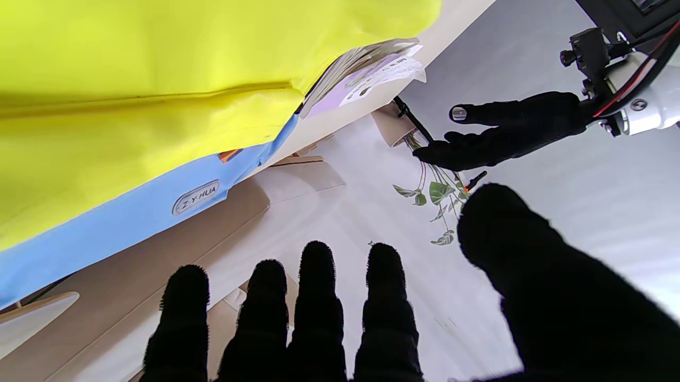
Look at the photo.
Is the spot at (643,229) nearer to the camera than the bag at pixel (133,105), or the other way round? The bag at pixel (133,105), it seems.
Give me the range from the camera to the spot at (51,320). Its depth is about 41.9 cm.
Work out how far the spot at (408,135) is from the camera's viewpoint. About 102.4 cm from the camera.
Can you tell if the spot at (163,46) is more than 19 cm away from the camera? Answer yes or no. No.
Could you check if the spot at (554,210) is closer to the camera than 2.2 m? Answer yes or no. Yes.
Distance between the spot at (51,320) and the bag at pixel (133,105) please 49.2 cm
